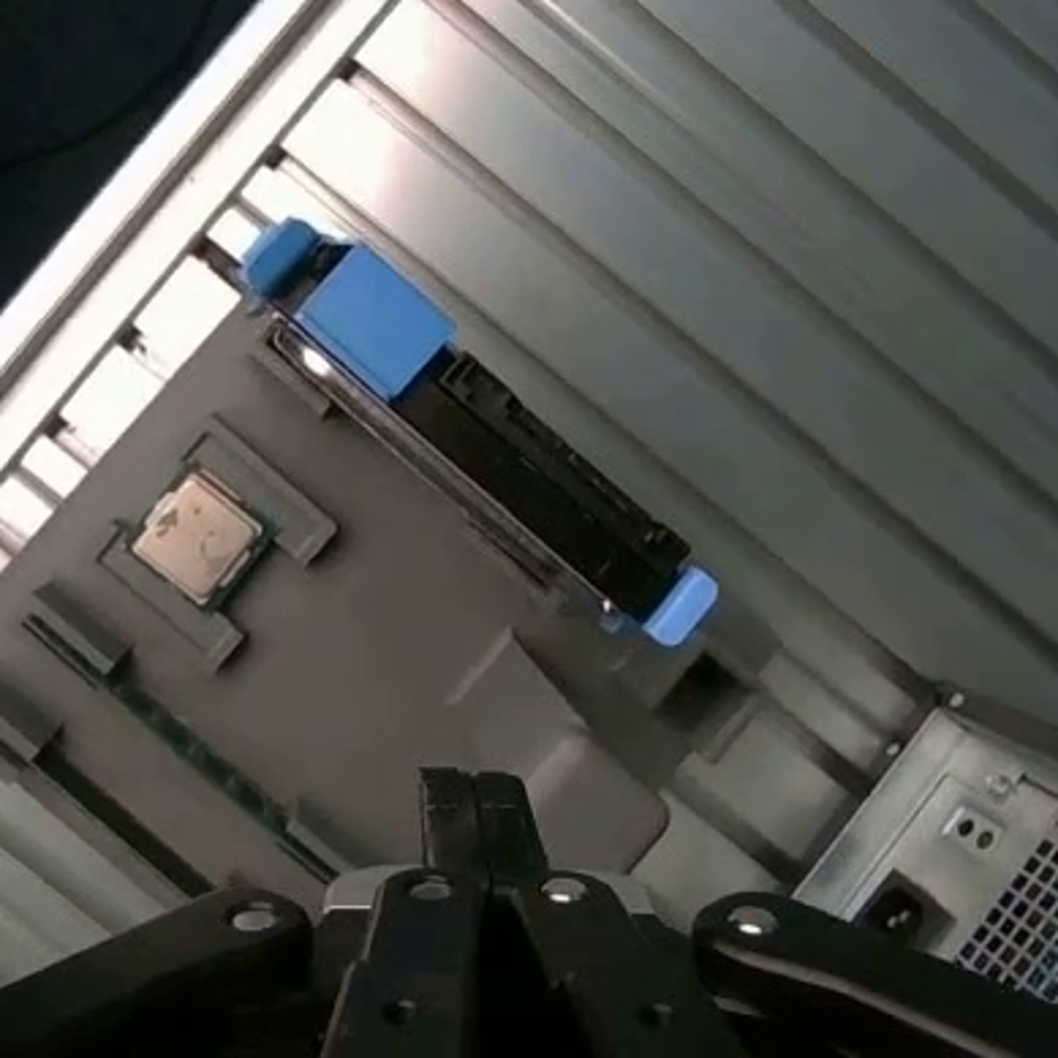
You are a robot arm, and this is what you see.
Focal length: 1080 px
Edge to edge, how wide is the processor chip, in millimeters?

35 mm

